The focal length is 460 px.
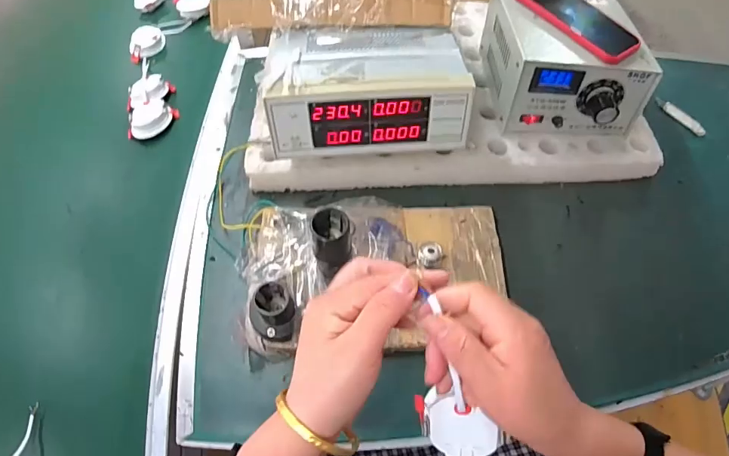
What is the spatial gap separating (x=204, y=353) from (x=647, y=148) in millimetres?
607

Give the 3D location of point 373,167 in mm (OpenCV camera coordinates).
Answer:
(11, -72, 551)

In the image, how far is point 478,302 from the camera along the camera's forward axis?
0.899 ft

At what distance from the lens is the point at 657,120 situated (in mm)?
614

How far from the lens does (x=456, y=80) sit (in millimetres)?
450

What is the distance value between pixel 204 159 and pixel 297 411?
432 mm

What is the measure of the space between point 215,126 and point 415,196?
31.0 cm

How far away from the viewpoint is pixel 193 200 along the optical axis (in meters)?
0.57

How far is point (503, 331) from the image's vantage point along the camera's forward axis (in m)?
0.26

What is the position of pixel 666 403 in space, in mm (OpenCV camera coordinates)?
(847, 534, 1060)

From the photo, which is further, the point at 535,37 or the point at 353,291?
the point at 535,37

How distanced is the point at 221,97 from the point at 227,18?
0.626 ft

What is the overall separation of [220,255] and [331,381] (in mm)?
307

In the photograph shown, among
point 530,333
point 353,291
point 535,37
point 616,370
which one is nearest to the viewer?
point 530,333

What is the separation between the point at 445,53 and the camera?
48.1 centimetres

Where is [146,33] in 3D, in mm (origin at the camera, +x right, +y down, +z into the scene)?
(-432, -360, 769)

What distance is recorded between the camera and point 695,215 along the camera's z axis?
1.726 ft

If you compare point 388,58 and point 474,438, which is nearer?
point 474,438

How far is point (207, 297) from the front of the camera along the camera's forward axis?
0.50 m

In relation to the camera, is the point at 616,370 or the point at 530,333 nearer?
the point at 530,333

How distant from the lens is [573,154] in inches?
21.52

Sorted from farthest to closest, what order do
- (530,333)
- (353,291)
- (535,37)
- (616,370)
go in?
(535,37), (616,370), (353,291), (530,333)

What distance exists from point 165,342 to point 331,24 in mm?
412
